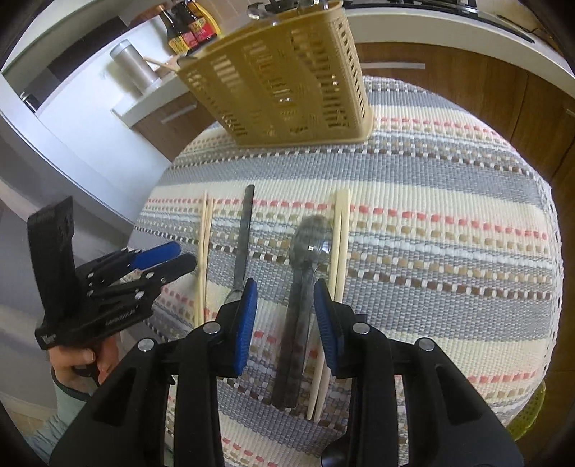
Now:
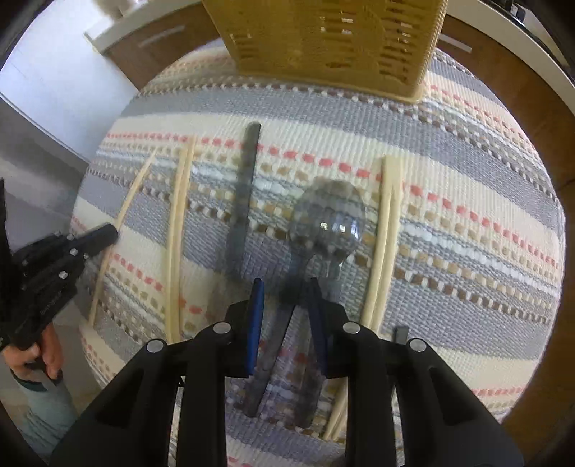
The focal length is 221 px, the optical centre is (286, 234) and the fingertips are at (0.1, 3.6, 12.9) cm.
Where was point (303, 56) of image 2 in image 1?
[274, 128]
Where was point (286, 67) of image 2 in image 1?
[268, 138]
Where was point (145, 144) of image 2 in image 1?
[179, 207]
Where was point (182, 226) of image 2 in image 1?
[207, 260]
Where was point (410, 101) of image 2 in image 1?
[360, 140]
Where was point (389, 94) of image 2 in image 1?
[342, 140]
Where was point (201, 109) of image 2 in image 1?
[216, 178]
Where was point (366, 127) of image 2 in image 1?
[325, 172]
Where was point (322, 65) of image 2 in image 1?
[289, 132]
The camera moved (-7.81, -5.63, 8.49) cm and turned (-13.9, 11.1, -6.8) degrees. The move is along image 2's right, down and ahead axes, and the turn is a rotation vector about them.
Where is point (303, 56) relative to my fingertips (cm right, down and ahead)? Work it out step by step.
Match in image 1: (274, 128)
Lens distortion: too large to triangulate
Estimated depth ≈ 12.0 cm
Right of the camera ≈ 1.2 cm
Down from the camera ≈ -12.8 cm
Offset = (right, down, depth) - fingertips = (1.2, -12.8, 12.0) - (0.1, 3.6, 12.9) = (1.1, -16.4, -0.9) cm
Would the fingertips close on that exact spot? no
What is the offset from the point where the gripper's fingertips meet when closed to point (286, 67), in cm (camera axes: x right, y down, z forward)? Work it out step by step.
Match in image 1: (268, 138)
Lens distortion: too large to triangulate
Estimated depth ≈ 13.7 cm
Right of the camera ≈ 0.0 cm
Down from the camera ≈ -13.0 cm
Offset = (right, down, depth) - fingertips = (0.0, -13.0, 13.7) - (0.1, 3.6, 12.9) = (-0.1, -16.6, 0.8) cm
Would the fingertips close on that exact spot? no
